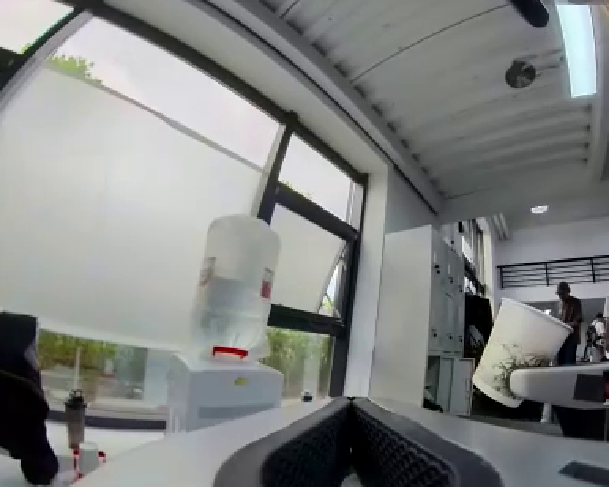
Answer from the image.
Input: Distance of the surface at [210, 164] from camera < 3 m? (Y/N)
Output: Y
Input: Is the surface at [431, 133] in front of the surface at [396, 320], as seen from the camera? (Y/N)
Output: N
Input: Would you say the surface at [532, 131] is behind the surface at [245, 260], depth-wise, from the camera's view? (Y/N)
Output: Y
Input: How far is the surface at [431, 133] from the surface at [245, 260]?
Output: About 2.17 m, straight-line.
